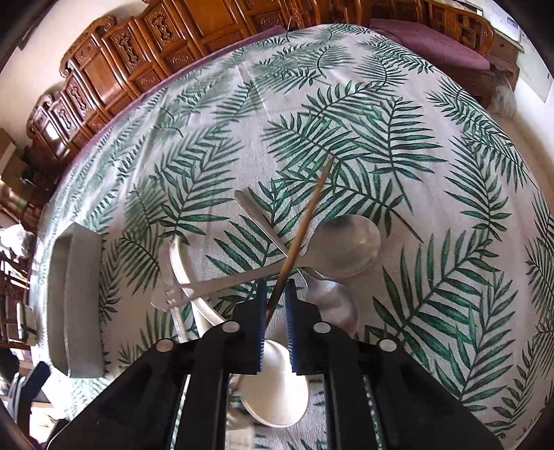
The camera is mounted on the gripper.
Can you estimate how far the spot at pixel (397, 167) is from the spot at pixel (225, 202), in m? 0.151
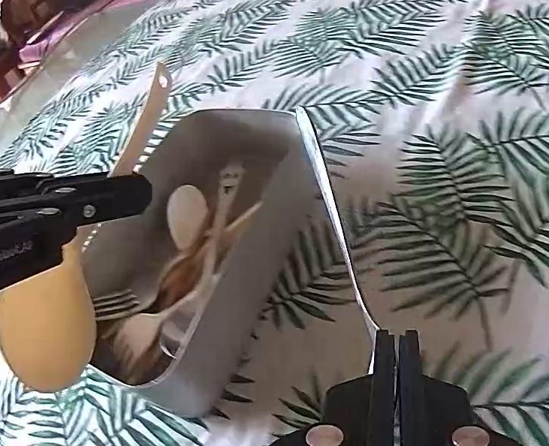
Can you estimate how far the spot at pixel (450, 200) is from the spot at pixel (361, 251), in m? 0.069
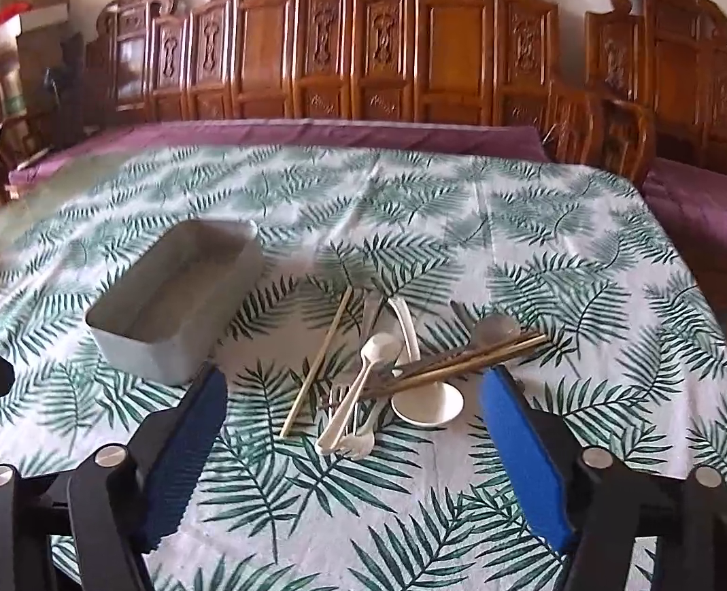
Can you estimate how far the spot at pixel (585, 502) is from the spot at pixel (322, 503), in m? 0.235
